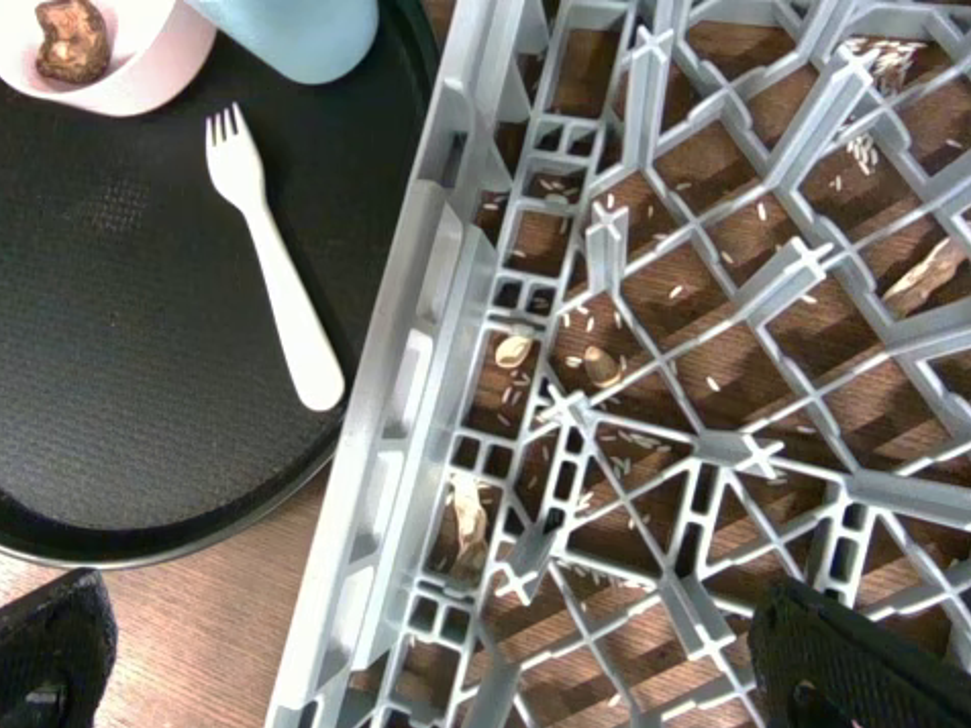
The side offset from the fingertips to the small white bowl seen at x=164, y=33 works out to 11.8 centimetres to the left.
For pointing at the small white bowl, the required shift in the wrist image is up.
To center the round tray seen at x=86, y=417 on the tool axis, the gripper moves 17.1 centimetres to the left and 9.0 centimetres down.
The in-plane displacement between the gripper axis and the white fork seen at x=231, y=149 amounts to 9.3 centimetres to the left and 3.4 centimetres up.
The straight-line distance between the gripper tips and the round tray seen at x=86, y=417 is 29.1 centimetres.
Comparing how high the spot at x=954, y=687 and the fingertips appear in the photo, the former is lower.
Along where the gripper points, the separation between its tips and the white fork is 25.6 centimetres.
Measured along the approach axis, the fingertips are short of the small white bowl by 25.8 centimetres.
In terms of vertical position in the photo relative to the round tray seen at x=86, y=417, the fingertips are further down.
